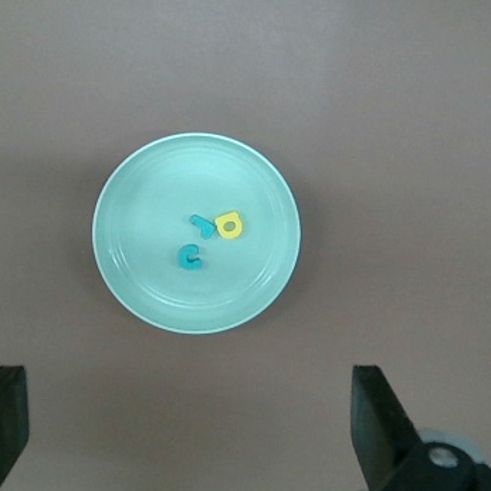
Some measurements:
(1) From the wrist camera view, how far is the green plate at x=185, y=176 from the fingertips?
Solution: 375 millimeters.
